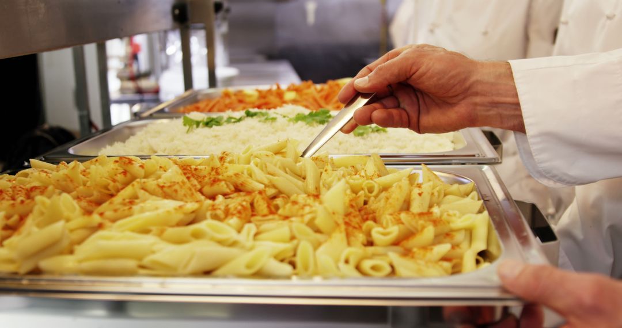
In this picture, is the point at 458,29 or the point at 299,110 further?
the point at 458,29

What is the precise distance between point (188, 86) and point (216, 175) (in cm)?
173

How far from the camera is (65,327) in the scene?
0.72m

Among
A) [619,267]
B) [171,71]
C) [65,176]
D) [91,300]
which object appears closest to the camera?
[91,300]

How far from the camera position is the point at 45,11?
1.24 metres

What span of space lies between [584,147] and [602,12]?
83 cm

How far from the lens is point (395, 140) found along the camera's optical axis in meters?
1.68

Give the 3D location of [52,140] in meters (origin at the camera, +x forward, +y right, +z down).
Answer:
(2.30, -1.09, -0.10)

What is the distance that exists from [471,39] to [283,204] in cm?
211

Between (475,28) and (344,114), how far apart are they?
5.71 ft

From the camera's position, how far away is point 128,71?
4.84m

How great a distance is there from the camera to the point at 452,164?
4.65 ft

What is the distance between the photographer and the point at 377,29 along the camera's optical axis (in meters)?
5.38

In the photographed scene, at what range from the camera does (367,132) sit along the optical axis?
1.74 metres

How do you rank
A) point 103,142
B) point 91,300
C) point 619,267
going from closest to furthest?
1. point 91,300
2. point 619,267
3. point 103,142

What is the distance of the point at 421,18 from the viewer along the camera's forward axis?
356 centimetres

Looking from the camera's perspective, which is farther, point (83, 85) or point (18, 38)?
point (83, 85)

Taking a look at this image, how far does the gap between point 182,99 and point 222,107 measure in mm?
220

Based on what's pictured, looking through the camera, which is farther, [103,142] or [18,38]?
[103,142]

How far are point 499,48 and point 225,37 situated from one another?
329cm

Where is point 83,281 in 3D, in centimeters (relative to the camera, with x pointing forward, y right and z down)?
(74, -31, 16)

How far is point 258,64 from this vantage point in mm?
5238

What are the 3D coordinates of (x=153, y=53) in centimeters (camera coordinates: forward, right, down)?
(506, -146, -103)
